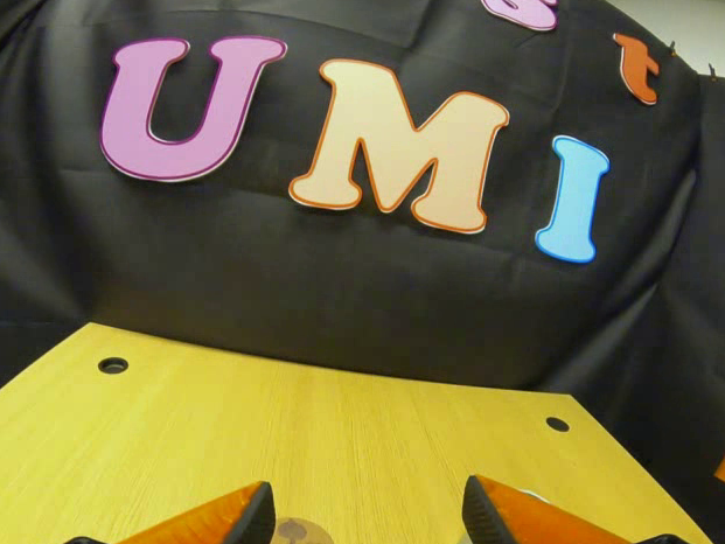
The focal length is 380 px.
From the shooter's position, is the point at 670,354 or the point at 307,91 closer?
the point at 307,91

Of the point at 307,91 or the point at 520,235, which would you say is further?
the point at 520,235

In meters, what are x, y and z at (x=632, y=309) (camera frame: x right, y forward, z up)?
(0.634, 0.713, -0.073)

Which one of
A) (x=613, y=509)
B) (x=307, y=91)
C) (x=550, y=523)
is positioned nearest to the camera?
(x=550, y=523)

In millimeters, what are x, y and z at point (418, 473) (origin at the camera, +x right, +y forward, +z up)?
(75, 426, -301)

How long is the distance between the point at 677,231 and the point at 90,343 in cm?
130.2

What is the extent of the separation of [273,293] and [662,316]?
86.6cm

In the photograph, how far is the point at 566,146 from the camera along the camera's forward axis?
64.9 centimetres

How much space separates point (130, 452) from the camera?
331 millimetres

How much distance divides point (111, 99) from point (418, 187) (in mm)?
584

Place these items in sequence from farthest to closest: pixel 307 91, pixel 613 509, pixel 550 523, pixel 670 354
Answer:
pixel 670 354, pixel 307 91, pixel 613 509, pixel 550 523

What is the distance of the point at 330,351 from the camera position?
66.3 cm

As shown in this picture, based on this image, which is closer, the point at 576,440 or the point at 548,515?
the point at 548,515

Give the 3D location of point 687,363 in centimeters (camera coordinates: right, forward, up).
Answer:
(73.8, 58.7, -19.5)

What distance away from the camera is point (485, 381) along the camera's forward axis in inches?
28.93

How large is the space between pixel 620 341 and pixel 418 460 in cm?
60.2

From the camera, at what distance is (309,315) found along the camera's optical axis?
0.640 metres

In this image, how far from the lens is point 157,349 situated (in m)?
0.579

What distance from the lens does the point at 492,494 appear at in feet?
0.355

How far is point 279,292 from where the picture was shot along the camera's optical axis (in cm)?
62.4

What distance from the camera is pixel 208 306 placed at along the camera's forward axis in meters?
0.610

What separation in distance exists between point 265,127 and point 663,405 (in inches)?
42.34

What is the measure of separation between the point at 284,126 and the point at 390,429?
57.2cm
